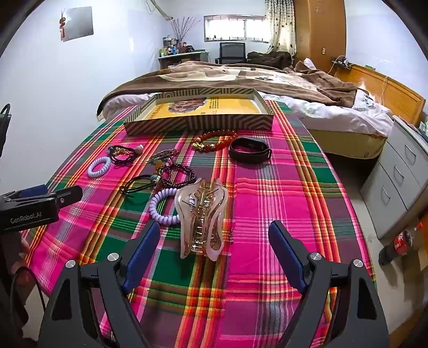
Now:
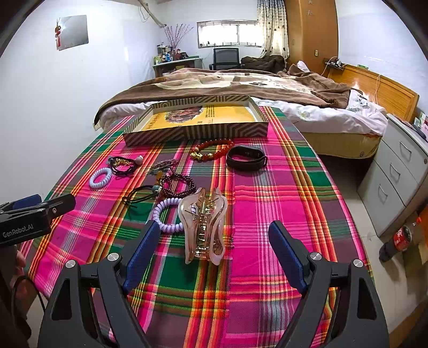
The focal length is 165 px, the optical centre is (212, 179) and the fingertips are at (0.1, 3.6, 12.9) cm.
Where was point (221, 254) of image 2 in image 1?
[219, 250]
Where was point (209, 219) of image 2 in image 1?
[208, 211]
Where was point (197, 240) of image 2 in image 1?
[194, 233]
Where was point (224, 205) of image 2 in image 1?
[224, 196]
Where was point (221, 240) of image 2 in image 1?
[220, 234]
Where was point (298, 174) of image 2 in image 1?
[303, 169]
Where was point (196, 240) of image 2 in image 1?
[193, 233]
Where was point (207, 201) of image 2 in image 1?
[207, 192]
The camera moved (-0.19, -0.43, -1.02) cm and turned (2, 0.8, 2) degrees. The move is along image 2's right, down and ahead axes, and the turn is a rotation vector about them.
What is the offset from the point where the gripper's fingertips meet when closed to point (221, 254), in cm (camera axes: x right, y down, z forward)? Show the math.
Match in image 1: (219, 250)
Lens distortion: small
Corrected for the turn = (219, 250) rotated by (-2, -0.8, -2) degrees = (219, 257)
Disparity in y = 257 − 254 = 3 px, too small to triangulate
Depth by eye ≈ 14.3 cm
Right of the camera ≈ 0.8 cm
Down from the camera ≈ 7.0 cm
Offset = (right, down, depth) − fingertips = (0.8, 7.0, 14.3) − (0.1, 3.6, 12.9) = (0.7, 3.4, 1.4) cm
Between the fingers? no
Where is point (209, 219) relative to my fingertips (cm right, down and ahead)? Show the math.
Match in image 1: (208, 211)
Lens distortion: small
Corrected for the turn = (208, 211) rotated by (-2, -0.8, -2) degrees = (207, 217)
Disparity in x = 207 − 209 = -2 px, too small to triangulate
Depth by eye ≈ 14.3 cm
Right of the camera = (x − centre x) × depth / focal length = (209 − 212) × 14.3 / 165 = -0.3 cm
Down from the camera = (y − centre y) × depth / focal length = (219 − 179) × 14.3 / 165 = 3.5 cm
Offset = (right, down, depth) − fingertips = (-0.3, 3.5, 14.3) − (0.1, 3.6, 12.9) = (-0.4, -0.1, 1.4) cm
Between the fingers? maybe
